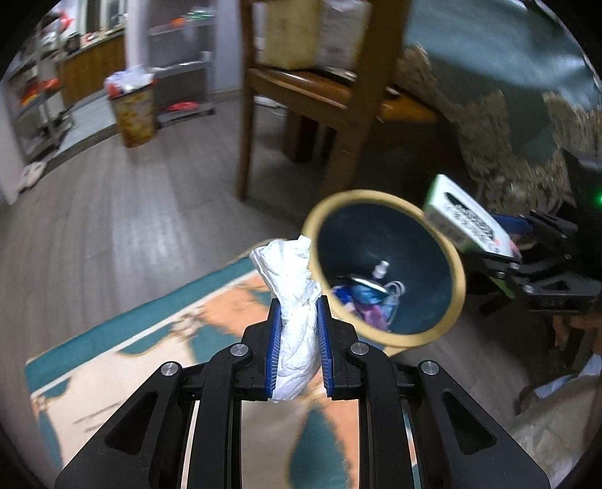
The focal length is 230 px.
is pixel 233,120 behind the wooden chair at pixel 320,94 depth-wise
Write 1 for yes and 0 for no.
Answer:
1
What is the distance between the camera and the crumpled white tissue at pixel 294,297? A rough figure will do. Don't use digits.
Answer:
twelve centimetres
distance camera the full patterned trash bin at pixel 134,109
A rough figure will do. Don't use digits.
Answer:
sixty-seven centimetres
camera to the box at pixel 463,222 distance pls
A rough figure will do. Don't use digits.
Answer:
fifteen centimetres
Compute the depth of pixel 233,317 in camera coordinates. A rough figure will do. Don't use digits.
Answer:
twenty-five centimetres
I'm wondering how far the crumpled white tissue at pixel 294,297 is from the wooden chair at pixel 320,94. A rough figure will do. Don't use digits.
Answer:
thirty-one centimetres
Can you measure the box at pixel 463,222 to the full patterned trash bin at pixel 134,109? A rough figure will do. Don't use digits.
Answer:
one hundred sixteen centimetres
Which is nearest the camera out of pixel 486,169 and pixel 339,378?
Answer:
pixel 339,378
